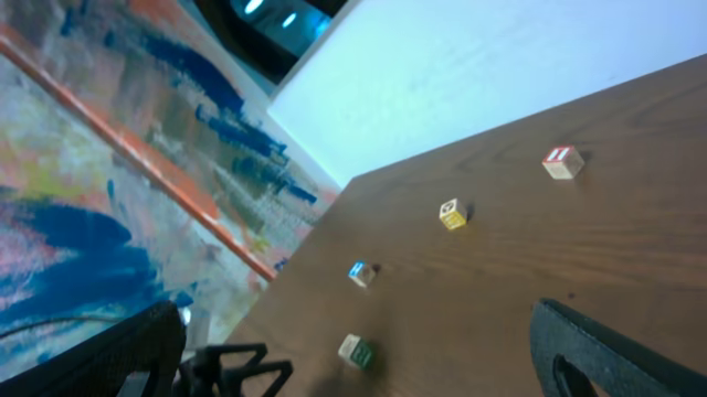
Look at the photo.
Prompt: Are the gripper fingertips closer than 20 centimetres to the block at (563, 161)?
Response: No.

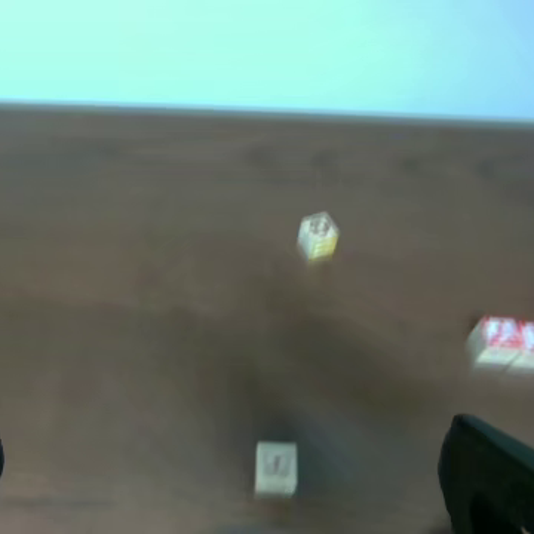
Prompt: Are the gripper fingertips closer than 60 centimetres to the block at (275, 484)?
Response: Yes.

